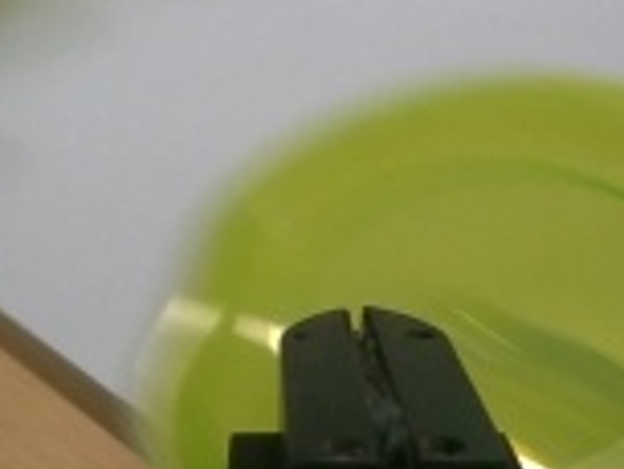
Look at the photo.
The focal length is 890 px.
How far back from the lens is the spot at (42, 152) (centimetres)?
29.2 centimetres
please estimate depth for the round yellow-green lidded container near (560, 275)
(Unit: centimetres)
20.5 centimetres
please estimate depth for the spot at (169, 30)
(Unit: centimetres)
31.3 centimetres
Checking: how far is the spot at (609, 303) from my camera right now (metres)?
0.199 metres
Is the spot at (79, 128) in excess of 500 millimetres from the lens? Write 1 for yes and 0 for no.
0
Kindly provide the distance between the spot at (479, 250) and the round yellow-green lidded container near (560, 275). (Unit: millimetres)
20 millimetres
